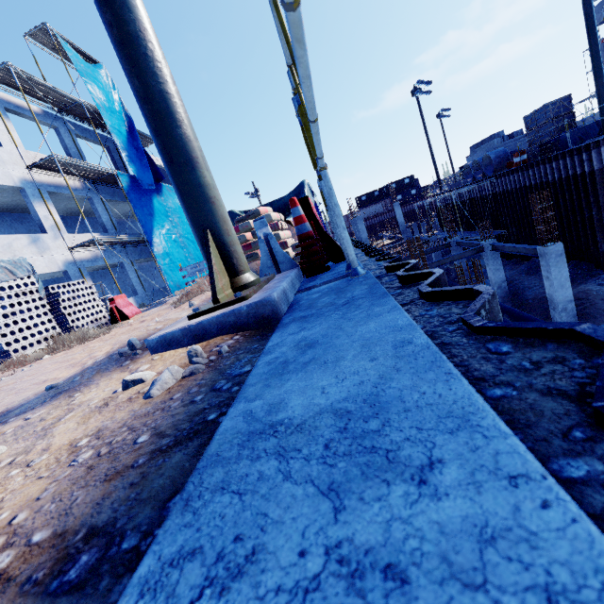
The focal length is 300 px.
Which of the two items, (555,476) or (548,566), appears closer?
(548,566)

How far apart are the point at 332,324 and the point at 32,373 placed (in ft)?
17.2

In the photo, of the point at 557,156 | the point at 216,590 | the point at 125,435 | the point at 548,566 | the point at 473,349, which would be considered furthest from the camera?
the point at 557,156

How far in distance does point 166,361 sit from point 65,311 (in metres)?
9.63

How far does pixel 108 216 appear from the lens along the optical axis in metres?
18.5

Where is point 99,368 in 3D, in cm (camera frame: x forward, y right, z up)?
(218, -146, -48)

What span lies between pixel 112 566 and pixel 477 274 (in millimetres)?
8855

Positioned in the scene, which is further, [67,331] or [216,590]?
[67,331]

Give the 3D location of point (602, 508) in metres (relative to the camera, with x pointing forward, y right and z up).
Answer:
(0.37, 0.37, -0.25)

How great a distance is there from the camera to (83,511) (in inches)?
27.3

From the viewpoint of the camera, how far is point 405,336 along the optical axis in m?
0.93

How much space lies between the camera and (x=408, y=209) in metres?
58.6

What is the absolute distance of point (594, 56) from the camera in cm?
1305

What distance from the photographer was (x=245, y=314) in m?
1.96

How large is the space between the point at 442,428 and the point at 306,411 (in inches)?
12.2

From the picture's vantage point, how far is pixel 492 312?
3.39ft

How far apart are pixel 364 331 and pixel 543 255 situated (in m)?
15.0

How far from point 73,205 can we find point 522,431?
24.7 meters

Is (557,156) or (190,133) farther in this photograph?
(557,156)

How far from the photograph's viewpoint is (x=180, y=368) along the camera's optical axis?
1.51 metres

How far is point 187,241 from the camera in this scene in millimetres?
23469

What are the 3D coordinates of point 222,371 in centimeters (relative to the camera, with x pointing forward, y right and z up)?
(137, -36, -31)

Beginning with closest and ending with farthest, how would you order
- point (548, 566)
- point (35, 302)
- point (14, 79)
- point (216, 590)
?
point (548, 566) < point (216, 590) < point (35, 302) < point (14, 79)
